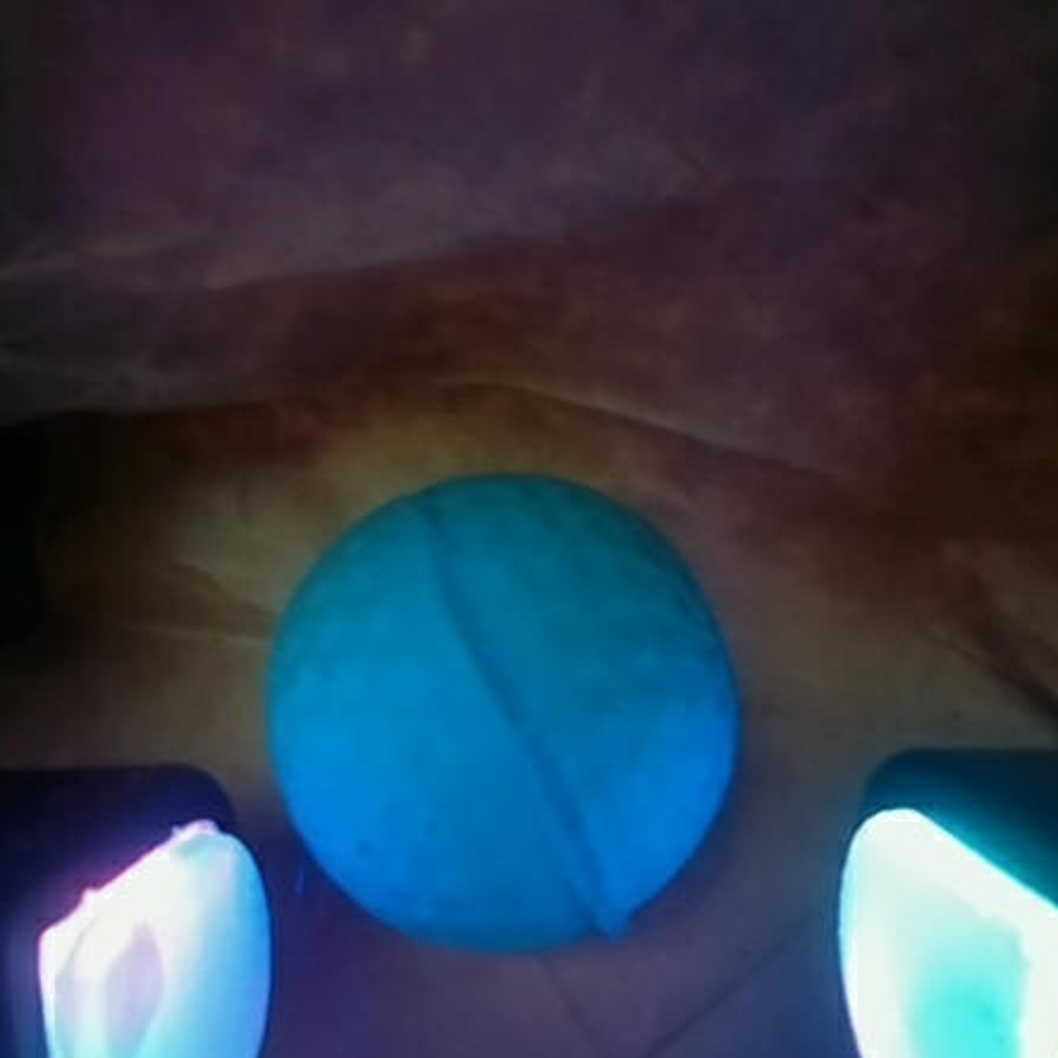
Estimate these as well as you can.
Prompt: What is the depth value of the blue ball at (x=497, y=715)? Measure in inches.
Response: Its depth is about 2.2 inches.

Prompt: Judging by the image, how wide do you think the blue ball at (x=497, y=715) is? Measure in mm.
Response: About 38 millimetres, judging by the image.

